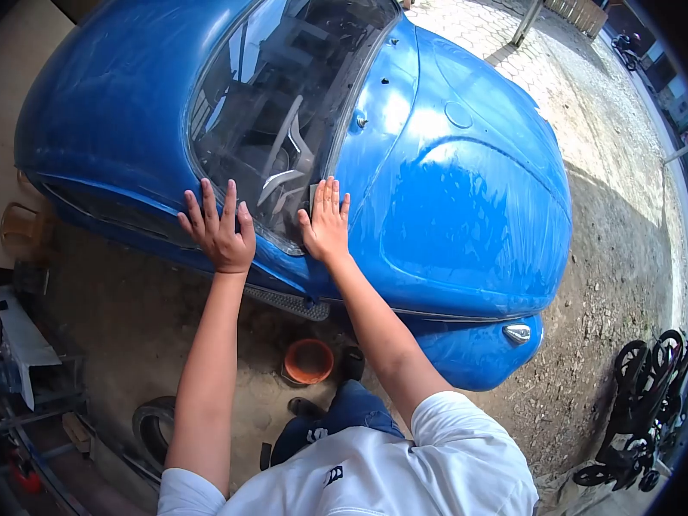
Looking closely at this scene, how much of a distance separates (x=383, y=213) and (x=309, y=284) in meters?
0.241

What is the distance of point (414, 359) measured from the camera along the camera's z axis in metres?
0.394

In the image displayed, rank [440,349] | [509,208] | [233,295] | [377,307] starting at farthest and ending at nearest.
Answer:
1. [440,349]
2. [509,208]
3. [377,307]
4. [233,295]

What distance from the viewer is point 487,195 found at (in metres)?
0.628

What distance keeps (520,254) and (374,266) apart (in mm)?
458

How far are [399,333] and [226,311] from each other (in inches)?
11.37

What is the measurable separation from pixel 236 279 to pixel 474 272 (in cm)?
57.2

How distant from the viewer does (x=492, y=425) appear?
22.6 cm

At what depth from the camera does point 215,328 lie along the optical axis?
35.1 centimetres

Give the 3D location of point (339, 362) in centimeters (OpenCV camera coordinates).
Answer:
(-1.9, 57.9, 138.8)

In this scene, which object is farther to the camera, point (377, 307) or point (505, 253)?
point (505, 253)

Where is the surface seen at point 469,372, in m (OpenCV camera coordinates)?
(0.437, 0.382, 0.765)

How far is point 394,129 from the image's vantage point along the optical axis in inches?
23.43

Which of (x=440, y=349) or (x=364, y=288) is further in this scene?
(x=440, y=349)

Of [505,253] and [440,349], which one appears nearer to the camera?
[505,253]

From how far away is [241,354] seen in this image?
1420mm

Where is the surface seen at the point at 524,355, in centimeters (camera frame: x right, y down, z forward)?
(72.9, 37.3, 82.1)

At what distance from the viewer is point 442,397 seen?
296 mm

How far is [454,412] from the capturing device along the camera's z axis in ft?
0.861

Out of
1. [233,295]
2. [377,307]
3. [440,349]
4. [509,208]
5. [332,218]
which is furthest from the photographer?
[440,349]

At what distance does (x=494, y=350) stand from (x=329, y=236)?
0.683m

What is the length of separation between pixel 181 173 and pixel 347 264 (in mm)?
348

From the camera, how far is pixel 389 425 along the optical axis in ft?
1.767
